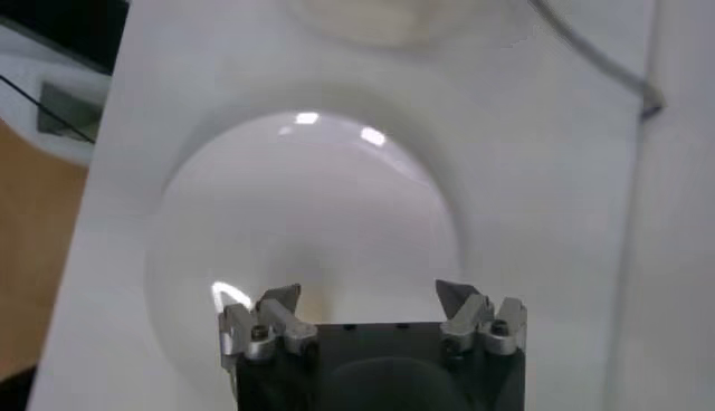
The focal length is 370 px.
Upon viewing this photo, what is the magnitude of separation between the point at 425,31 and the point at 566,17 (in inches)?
7.00

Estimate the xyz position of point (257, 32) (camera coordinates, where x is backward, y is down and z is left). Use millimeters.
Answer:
(-403, -197, 113)

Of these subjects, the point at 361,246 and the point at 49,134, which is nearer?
the point at 361,246

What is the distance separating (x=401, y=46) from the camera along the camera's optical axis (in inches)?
16.31

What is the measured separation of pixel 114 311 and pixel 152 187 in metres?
0.131

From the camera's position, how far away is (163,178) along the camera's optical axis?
384mm

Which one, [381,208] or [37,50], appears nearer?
[381,208]

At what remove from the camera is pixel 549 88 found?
424 mm

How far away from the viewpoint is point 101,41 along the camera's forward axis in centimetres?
79.3

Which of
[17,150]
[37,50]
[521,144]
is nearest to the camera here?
[521,144]

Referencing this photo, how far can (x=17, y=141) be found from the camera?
109.3 centimetres

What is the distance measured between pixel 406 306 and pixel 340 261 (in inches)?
3.30

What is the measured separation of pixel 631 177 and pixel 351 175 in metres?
0.327

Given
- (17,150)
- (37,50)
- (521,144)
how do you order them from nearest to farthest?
(521,144) < (37,50) < (17,150)

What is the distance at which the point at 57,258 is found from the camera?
3.574 feet

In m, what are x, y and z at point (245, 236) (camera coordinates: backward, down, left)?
(-0.381, 0.025, 0.119)

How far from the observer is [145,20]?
1.292 feet

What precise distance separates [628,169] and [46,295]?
4.725 feet

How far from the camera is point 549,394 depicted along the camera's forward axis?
39.9 cm

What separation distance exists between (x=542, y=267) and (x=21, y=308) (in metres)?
1.394

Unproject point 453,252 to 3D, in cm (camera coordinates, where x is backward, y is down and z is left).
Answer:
(-38.1, 4.2, -9.6)

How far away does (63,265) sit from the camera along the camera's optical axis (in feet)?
3.578
